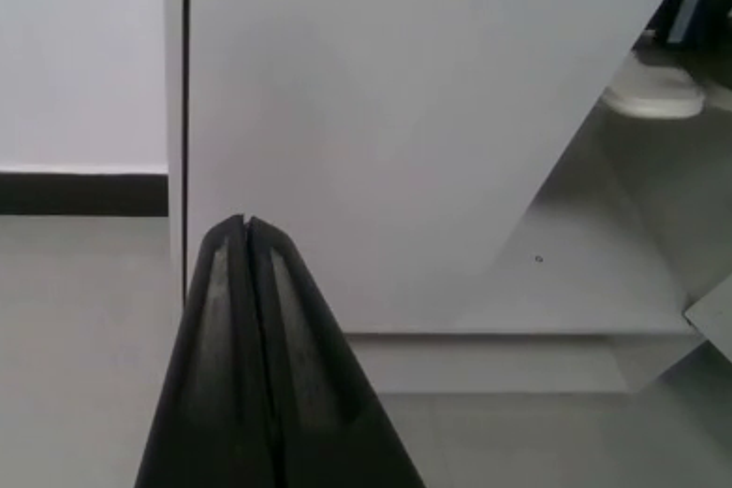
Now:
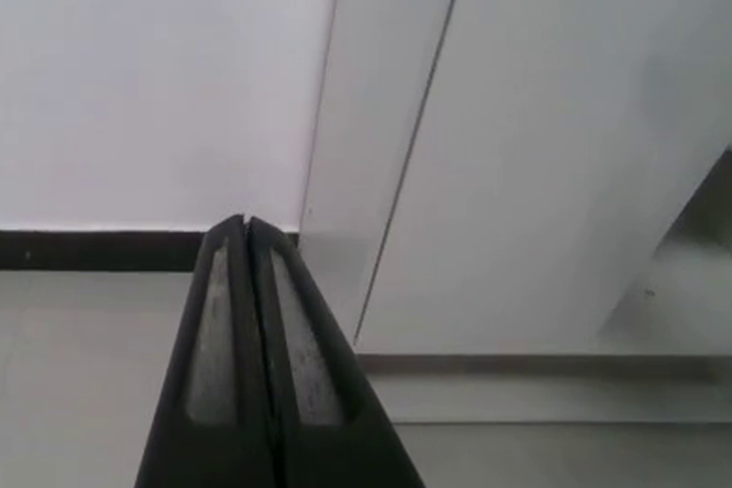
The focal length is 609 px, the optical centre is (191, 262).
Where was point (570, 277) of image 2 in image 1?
[412, 251]
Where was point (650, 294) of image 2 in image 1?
[537, 259]
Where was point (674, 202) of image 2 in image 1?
[524, 170]
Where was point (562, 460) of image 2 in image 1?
[427, 435]
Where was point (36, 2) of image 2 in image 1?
out of view
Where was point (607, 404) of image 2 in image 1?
[489, 373]
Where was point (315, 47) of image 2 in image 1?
out of view
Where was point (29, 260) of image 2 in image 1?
out of view
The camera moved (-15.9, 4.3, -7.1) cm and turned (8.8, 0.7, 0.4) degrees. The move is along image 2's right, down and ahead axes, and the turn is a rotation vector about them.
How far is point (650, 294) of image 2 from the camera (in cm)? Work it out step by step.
Match in image 1: (537, 259)
Lens distortion: too large to triangulate
Depth by eye ~ 58.4 cm
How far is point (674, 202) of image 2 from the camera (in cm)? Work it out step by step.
Match in image 1: (524, 170)
Lens distortion: too large to triangulate
Depth by eye ~ 43.2 cm
